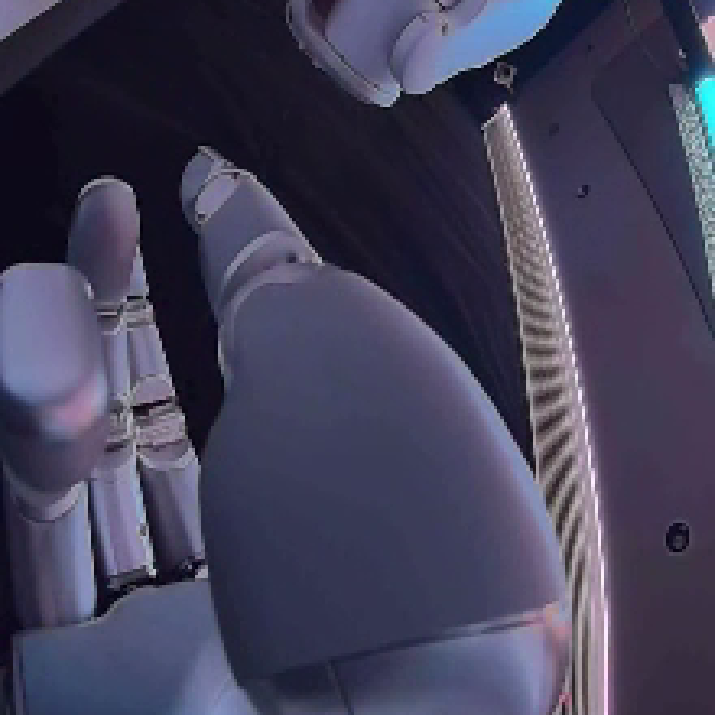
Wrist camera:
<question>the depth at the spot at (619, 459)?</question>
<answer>1.31 m</answer>
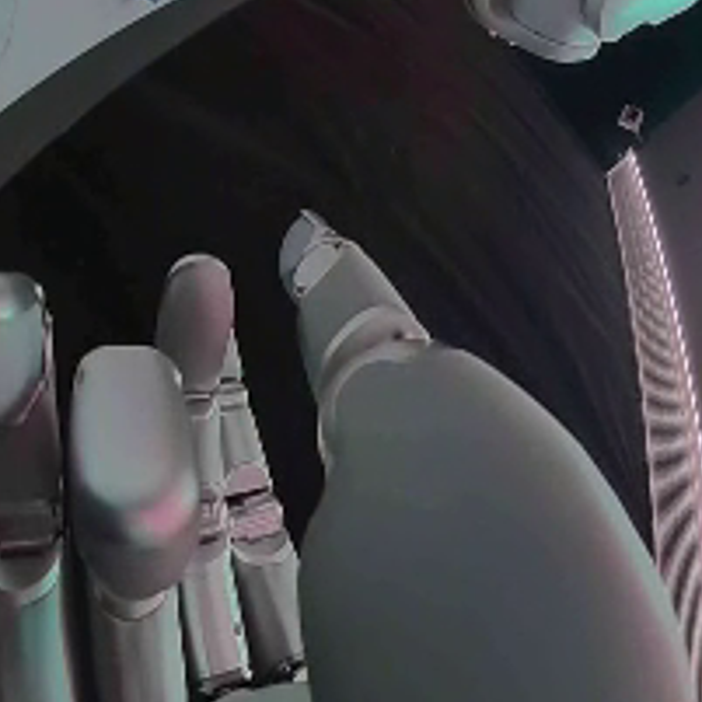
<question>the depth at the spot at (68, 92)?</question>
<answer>0.30 m</answer>
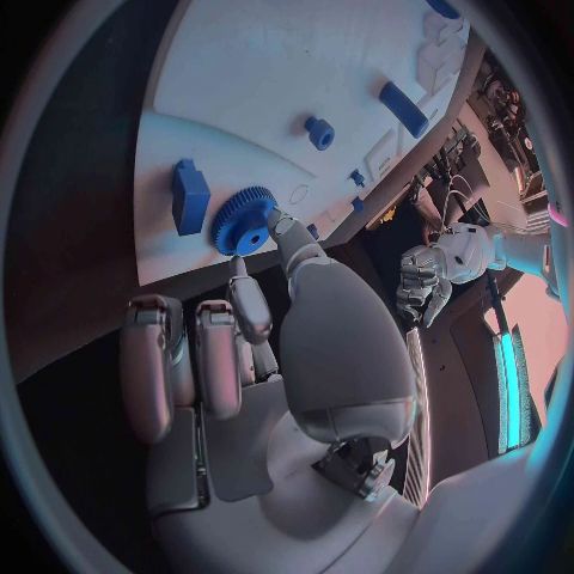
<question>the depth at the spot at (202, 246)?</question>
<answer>0.13 m</answer>
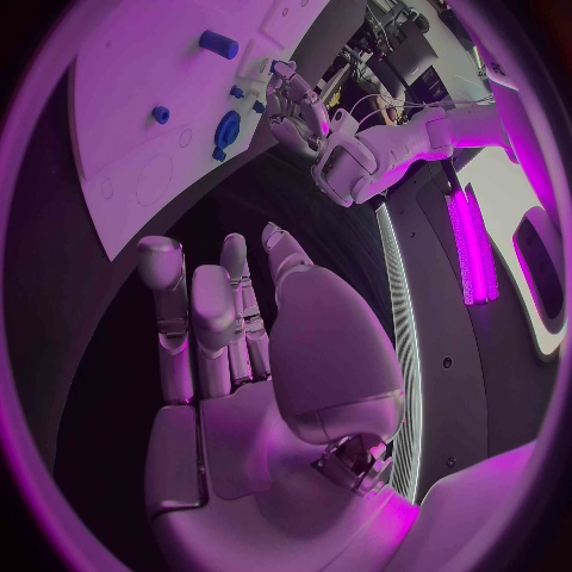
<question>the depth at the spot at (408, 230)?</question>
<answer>1.67 m</answer>
